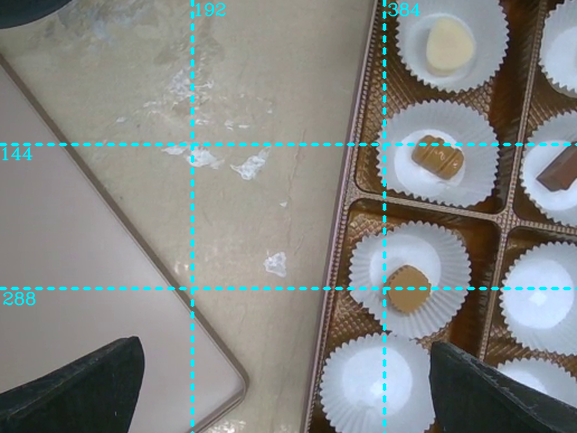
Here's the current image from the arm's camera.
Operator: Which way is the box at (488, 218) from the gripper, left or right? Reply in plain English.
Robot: From the hand's current position, the box at (488, 218) is to the right.
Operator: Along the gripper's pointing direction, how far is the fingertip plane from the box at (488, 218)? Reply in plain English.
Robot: Moving straight along its axis, the tool tip reaches the level of the box at (488, 218) after 0.133 m.
